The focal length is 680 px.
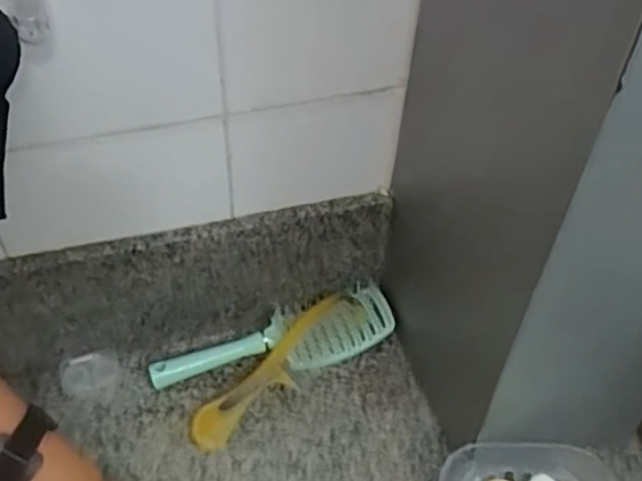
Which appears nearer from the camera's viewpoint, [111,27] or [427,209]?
[111,27]

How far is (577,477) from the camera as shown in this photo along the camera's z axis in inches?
23.39

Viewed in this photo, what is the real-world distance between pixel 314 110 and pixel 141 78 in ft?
0.486

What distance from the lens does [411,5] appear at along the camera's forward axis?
0.527 m

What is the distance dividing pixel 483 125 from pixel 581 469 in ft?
1.033

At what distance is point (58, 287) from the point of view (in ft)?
1.982

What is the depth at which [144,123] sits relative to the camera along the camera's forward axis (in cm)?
52.7

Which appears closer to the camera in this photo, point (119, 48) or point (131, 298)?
point (119, 48)

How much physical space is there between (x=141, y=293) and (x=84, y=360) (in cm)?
10.0

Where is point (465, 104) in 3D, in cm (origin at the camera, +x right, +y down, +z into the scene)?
(13.0, -12.3, 61.8)

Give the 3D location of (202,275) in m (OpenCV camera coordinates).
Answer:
(-0.113, 0.033, 0.648)

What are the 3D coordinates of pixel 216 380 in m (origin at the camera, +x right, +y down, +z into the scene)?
(-0.104, 0.140, 0.678)

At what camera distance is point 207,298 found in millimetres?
677

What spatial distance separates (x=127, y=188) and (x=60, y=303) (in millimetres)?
136

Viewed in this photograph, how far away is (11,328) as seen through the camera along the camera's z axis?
0.617 m

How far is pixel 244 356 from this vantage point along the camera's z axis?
2.249ft

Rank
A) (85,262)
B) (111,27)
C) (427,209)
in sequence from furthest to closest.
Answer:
(427,209), (85,262), (111,27)

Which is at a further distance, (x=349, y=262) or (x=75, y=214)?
(x=349, y=262)

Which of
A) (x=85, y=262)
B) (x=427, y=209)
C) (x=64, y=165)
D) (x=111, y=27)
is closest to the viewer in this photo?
(x=111, y=27)

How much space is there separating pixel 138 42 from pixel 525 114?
0.327m

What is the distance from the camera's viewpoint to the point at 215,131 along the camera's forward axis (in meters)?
0.558

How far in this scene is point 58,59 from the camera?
47.2 cm

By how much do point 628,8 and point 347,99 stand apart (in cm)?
22.3
